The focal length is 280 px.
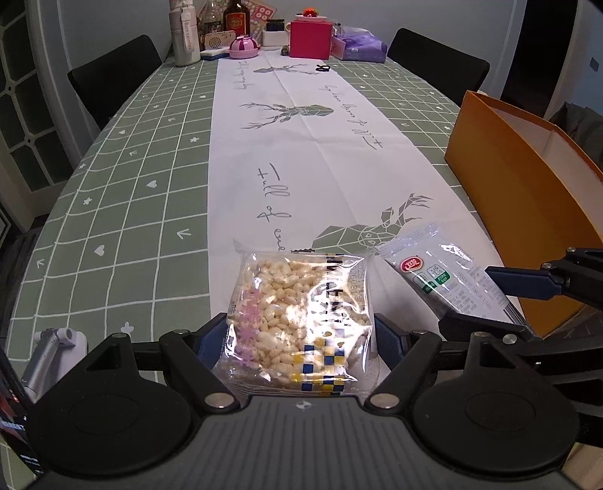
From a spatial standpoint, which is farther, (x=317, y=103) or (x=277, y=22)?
(x=277, y=22)

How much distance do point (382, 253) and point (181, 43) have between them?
33.04 inches

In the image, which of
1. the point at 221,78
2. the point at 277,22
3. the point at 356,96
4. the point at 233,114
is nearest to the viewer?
the point at 233,114

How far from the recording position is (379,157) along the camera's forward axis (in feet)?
1.156

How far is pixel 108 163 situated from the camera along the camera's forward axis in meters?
0.337

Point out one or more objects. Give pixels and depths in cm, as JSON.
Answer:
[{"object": "puffed-rice packet", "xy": [298, 320], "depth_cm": 13.9}]

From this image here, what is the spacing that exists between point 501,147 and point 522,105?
347.4cm

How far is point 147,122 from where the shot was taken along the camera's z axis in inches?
16.33

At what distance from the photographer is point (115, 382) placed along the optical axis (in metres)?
0.058

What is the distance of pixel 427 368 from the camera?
0.243 ft

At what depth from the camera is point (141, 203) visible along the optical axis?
282 millimetres

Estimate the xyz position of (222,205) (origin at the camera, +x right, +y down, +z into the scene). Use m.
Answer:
(-0.084, -0.048, 0.283)

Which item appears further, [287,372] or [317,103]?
[317,103]

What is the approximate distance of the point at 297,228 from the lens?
26.7cm

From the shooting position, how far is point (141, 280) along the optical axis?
222 millimetres

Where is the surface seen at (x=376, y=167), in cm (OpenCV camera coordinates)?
(9.3, -10.7, 33.8)

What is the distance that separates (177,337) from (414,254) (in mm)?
142

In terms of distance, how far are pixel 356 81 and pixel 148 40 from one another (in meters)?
0.737
